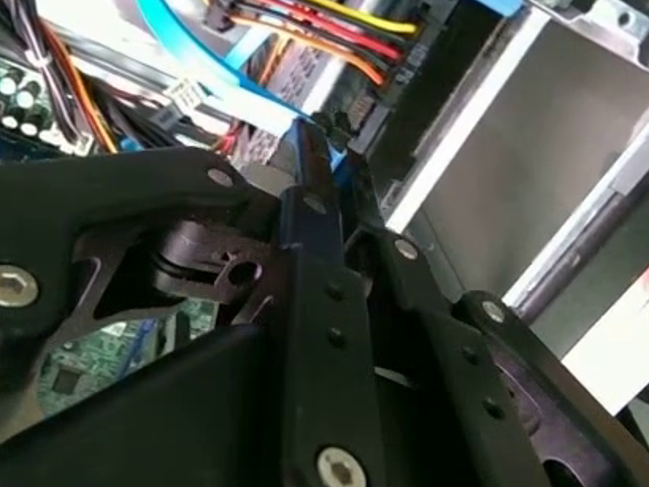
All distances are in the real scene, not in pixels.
How far apart, point to point, are pixel <419, 32> and pixel <383, 159>? Tell me briefly.
The 3D distance between pixel <419, 32> and pixel <383, 159> comes to 1.5 inches.
Which is nearer to the camera, would you say: pixel <62, 56> or pixel <419, 32>? Answer in a sentence.
Measured from the camera, the closer of pixel <62, 56> and pixel <419, 32> is pixel <419, 32>.
For this image, determine the depth of pixel <32, 302>. Tell me briefly.
Pixel <32, 302> is at a depth of 2.7 inches.
distance from camera to pixel <273, 351>? Tell me briefly.
The camera's distance to pixel <273, 351> comes out to 3.3 inches.
